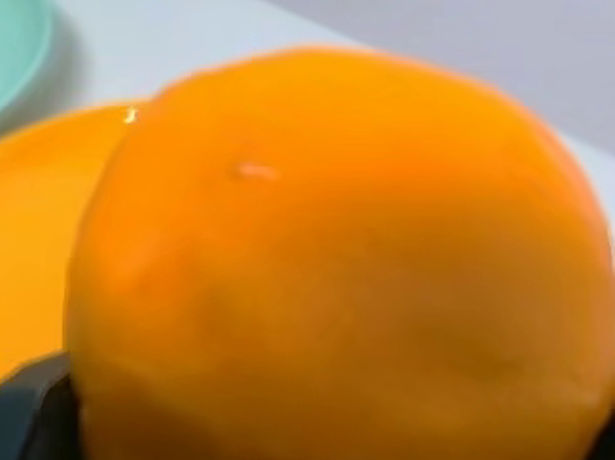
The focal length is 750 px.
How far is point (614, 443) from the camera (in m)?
0.08
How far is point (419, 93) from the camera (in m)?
0.08
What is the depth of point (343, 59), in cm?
8.0
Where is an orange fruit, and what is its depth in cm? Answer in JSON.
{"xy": [341, 328], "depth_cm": 6.7}
